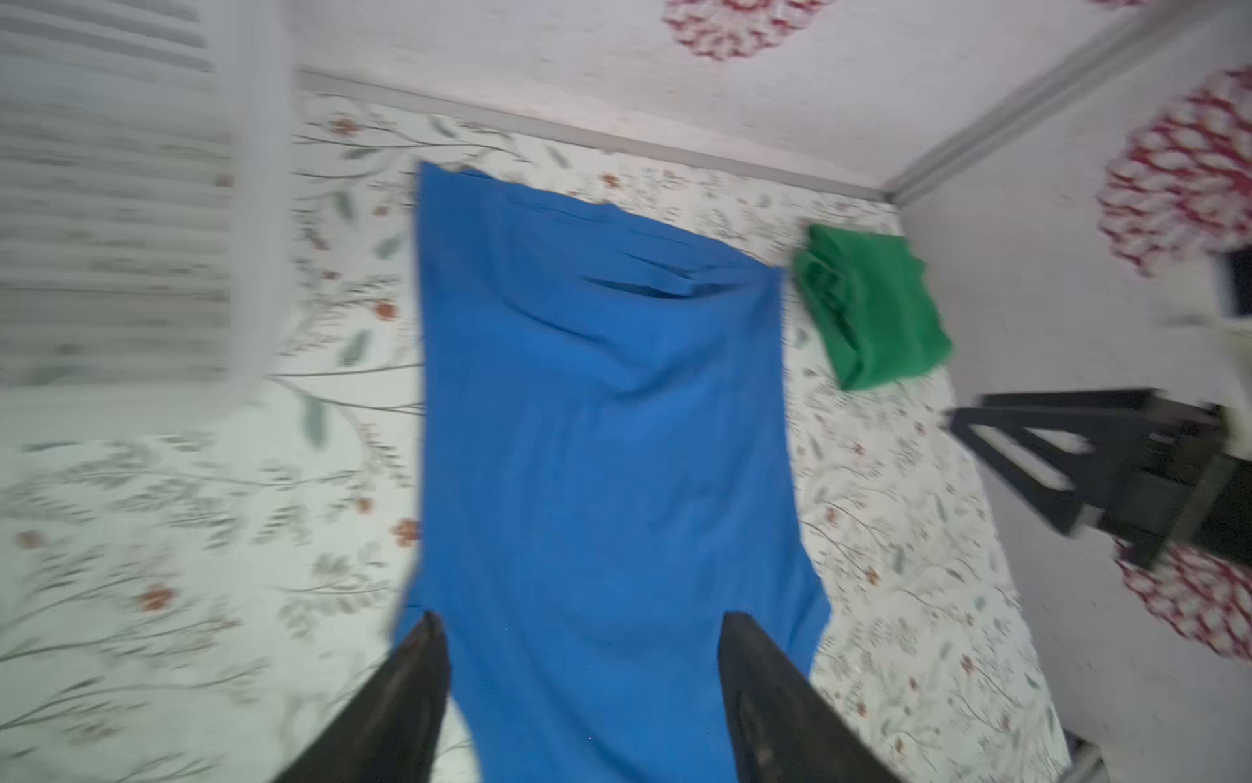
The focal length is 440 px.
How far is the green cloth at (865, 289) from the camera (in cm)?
50.4
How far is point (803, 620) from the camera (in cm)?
41.3
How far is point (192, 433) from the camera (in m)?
0.263
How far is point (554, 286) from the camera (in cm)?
38.6
